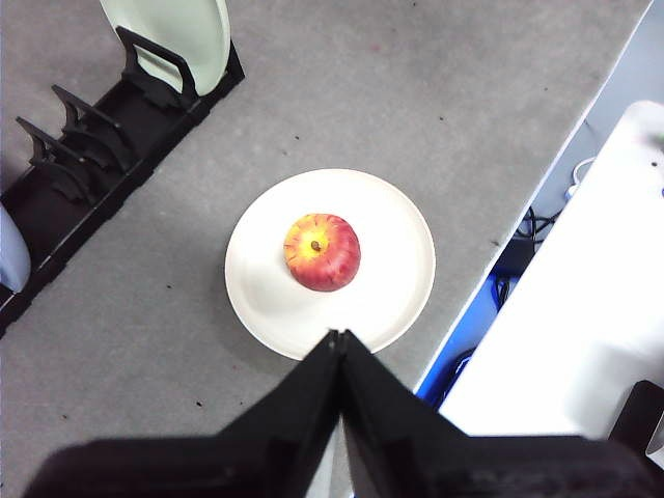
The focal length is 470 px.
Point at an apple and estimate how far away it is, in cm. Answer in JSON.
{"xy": [322, 244], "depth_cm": 42.6}
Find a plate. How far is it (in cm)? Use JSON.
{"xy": [288, 316], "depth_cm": 44.7}
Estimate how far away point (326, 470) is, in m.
0.10
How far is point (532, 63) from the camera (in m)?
0.55
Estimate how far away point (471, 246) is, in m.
0.47
